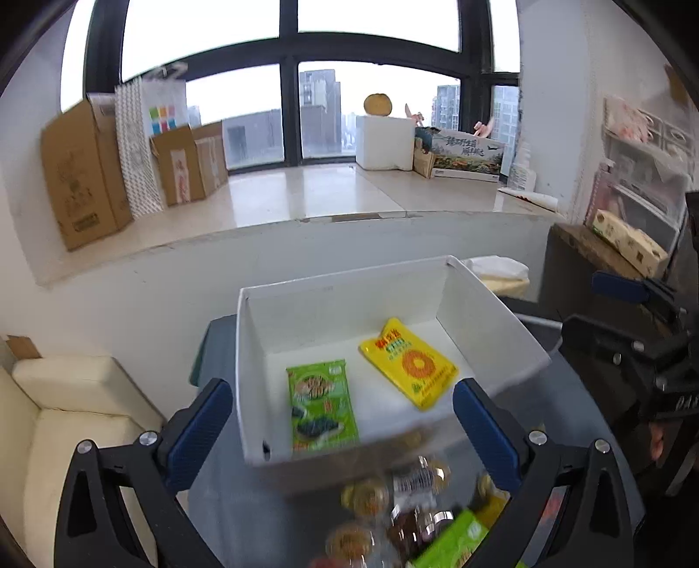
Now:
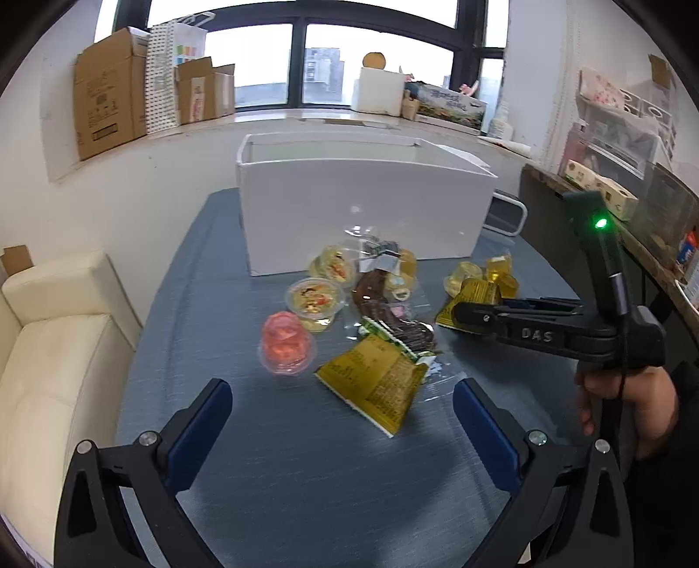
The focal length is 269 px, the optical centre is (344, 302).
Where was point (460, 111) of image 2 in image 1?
[477, 157]
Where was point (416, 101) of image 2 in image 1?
[430, 154]
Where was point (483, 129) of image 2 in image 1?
[502, 172]
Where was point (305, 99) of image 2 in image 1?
[304, 154]
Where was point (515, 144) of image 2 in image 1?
[541, 197]
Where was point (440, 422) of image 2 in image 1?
out of view
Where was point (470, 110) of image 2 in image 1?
[488, 154]
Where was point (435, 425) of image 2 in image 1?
out of view
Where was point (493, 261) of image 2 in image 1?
hidden
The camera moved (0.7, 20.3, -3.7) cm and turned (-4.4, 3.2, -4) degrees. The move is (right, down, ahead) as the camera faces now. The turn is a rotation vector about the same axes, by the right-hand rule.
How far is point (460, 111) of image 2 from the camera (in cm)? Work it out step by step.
In image 1: (477, 157)
Lens distortion: too large to triangulate
Estimated depth ~ 73.4 cm
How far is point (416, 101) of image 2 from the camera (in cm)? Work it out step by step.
In image 1: (430, 154)
Lens distortion: too large to triangulate
Estimated depth ~ 67.9 cm
